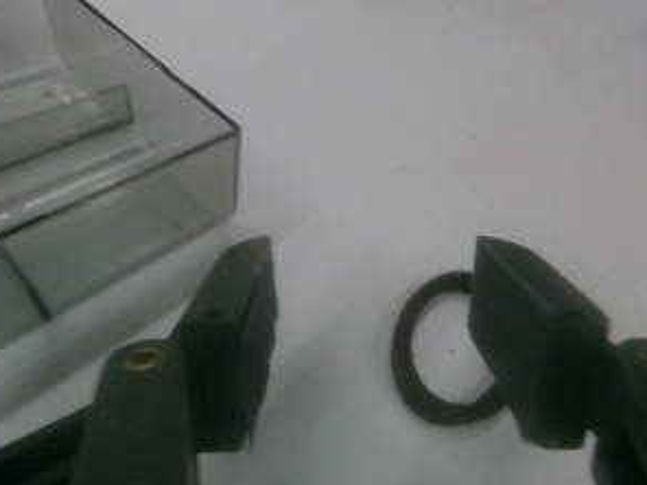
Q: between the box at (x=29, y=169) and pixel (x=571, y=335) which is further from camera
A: I'd go with the box at (x=29, y=169).
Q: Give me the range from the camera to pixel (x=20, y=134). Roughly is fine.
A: Roughly 0.17 metres from the viewpoint.
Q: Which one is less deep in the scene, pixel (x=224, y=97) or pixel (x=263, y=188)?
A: pixel (x=263, y=188)
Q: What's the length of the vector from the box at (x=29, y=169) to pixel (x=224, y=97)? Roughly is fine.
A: That's roughly 0.08 metres.
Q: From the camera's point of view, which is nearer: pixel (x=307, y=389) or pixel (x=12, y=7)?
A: Pixel (x=307, y=389) is closer to the camera.
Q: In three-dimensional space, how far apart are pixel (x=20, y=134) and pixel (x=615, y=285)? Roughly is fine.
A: Roughly 0.23 metres in a straight line.
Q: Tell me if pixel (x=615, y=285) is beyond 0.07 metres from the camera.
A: yes
